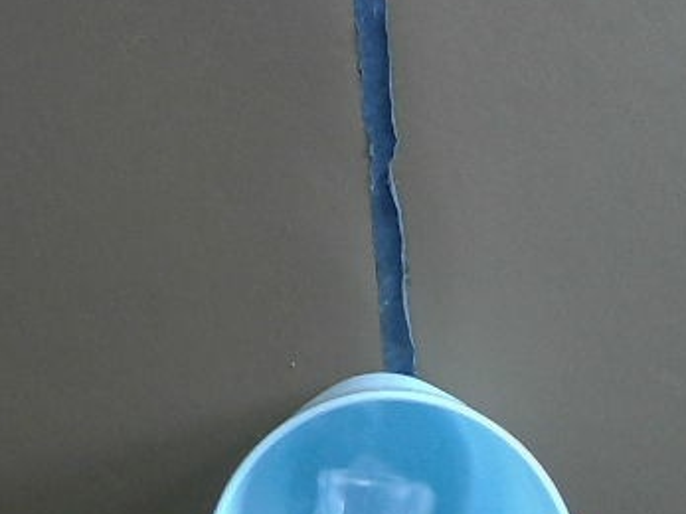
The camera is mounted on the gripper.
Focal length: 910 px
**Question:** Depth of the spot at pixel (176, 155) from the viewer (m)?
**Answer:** I'd say 0.272 metres.

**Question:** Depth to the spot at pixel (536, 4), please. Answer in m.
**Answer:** Approximately 0.267 metres.

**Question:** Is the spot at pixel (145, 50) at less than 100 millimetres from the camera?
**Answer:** Nope.

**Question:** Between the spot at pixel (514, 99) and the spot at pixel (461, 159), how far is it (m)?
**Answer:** About 0.024 metres apart.

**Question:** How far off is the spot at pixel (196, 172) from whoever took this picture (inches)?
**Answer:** It's about 10.7 inches away.

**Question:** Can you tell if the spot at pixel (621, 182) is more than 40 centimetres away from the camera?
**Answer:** Nope.

